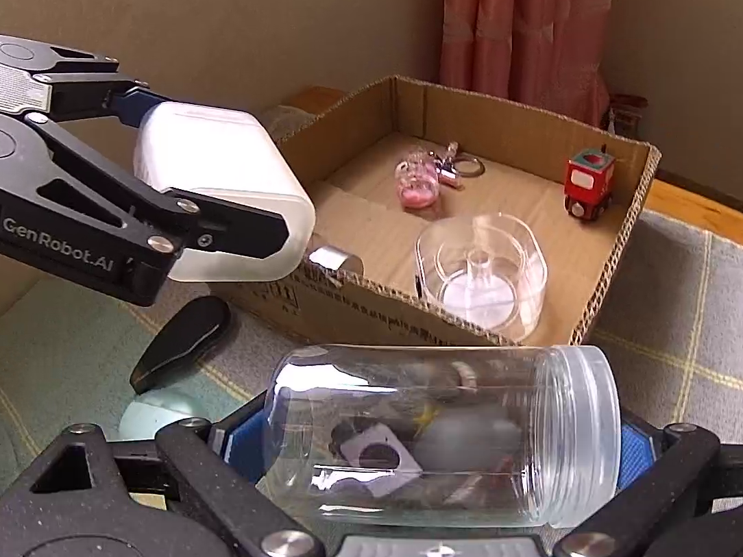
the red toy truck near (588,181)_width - 1.4 inches.
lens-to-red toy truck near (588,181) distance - 14.5 inches.
